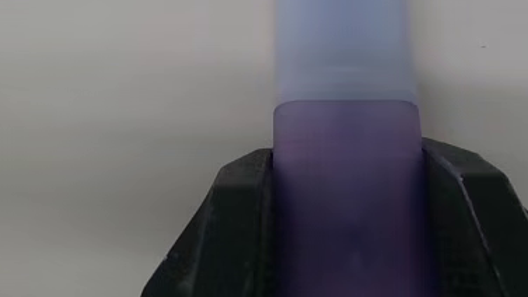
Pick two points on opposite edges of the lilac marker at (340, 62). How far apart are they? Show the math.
Actual size ≈ 2.4 cm
Edges: (276, 64), (410, 61)
Apparent size = √((410 − 276)² + (64 − 61)²) = 134 px
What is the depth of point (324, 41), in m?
0.10
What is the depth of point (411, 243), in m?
0.08
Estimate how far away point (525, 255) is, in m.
0.07
